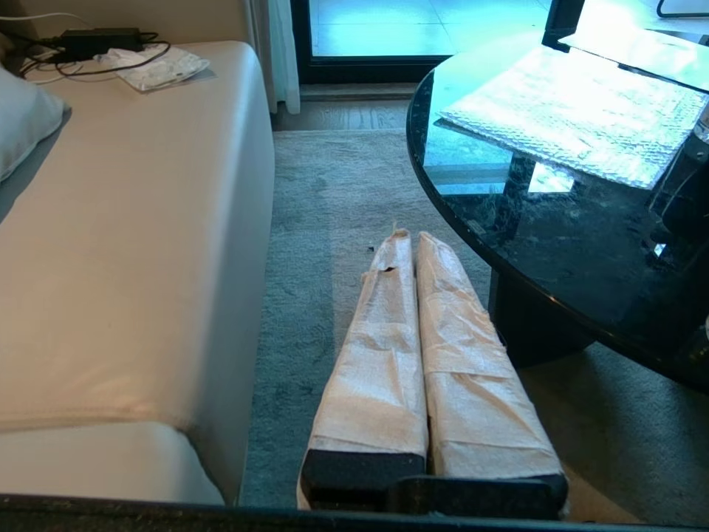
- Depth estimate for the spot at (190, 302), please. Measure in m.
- I'd estimate 0.475 m.
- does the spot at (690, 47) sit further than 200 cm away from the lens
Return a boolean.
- False
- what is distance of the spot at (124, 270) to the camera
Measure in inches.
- The depth is 19.3 in.
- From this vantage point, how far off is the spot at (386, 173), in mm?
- Maybe 1398 mm.
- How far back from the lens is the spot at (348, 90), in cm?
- Roughly 176.6 cm from the viewpoint.
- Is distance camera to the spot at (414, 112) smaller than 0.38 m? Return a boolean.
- False
